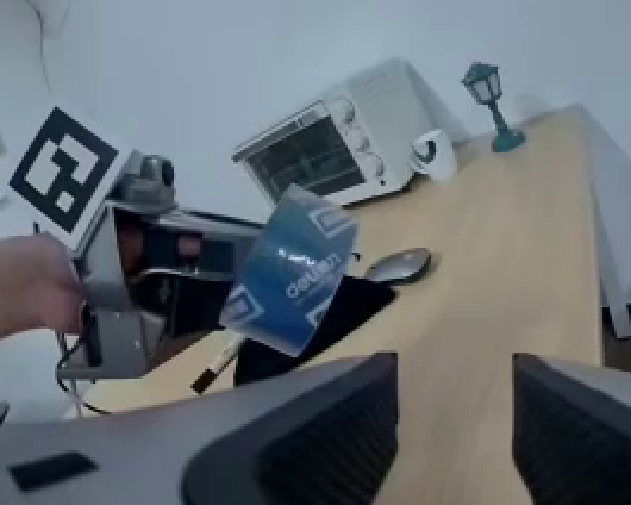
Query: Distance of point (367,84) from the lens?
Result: 682 millimeters
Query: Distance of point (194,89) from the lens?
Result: 1347 millimeters
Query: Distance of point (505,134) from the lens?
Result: 622 millimeters
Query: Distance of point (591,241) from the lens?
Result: 298 millimeters
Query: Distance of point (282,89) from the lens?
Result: 1087 millimeters
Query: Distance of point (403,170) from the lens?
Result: 722 millimeters
